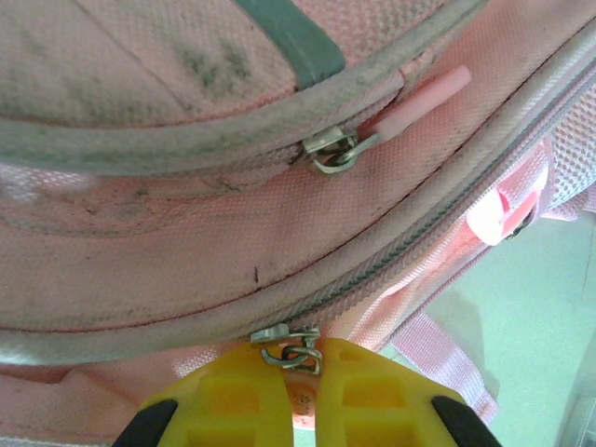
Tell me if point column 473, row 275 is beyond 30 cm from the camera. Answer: Nope
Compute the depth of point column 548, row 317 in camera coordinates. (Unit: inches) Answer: 9.3 in
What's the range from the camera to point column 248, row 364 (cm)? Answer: 7.7 cm
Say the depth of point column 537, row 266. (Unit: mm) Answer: 234 mm
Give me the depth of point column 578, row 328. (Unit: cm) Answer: 24.6 cm
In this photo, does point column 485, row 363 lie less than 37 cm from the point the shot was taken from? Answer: Yep
